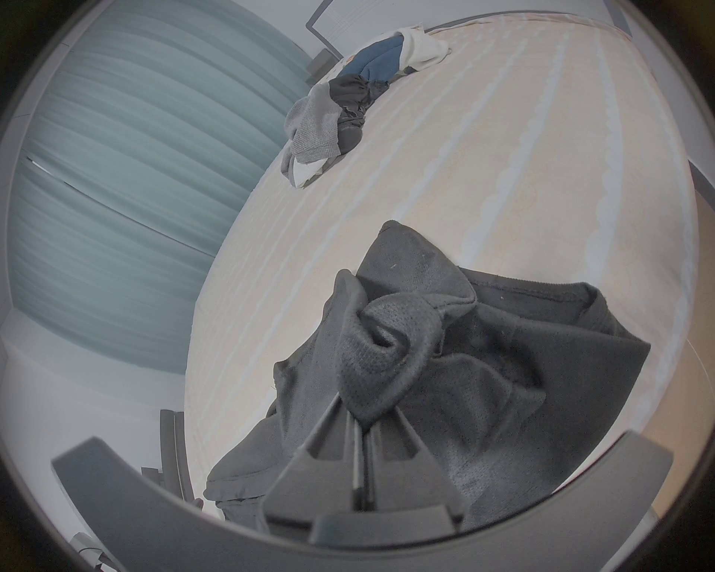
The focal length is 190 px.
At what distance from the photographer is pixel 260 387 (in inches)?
8.87

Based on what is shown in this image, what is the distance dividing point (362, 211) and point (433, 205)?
3.27 inches

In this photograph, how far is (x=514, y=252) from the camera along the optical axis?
99 mm

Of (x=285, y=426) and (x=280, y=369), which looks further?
(x=280, y=369)

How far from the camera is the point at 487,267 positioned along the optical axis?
10.9 cm

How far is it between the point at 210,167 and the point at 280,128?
57.3cm

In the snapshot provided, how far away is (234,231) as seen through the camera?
0.86m

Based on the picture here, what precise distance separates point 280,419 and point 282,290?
0.564ft

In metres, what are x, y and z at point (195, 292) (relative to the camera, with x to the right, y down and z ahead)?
(-1.414, 0.049, 1.379)

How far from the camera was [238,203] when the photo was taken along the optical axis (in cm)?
123.9

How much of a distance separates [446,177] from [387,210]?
6.4 centimetres

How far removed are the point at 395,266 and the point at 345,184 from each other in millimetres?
184

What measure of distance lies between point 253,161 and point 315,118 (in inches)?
49.92

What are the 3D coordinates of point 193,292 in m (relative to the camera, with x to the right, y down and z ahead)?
(-1.423, 0.052, 1.370)

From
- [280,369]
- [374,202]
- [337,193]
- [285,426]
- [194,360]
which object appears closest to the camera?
[285,426]

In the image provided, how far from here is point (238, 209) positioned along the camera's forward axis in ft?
4.14

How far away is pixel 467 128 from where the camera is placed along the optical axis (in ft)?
0.49

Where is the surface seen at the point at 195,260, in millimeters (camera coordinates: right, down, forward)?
(-1297, -209, 1263)

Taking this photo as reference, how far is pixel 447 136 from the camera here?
0.17m

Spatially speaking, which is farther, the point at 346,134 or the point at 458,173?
the point at 346,134

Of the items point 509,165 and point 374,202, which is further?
point 374,202

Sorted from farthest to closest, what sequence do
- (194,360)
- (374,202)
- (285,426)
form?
(194,360)
(374,202)
(285,426)

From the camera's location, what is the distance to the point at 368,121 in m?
0.31
